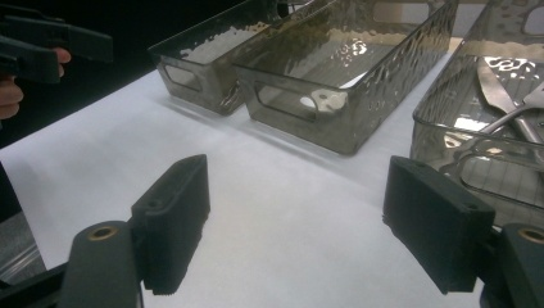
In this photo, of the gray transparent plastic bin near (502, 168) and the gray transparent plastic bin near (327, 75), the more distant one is the gray transparent plastic bin near (327, 75).
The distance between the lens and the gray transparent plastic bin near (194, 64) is 34.2 centimeters.
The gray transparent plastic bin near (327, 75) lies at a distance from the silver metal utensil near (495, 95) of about 19.6 centimeters.
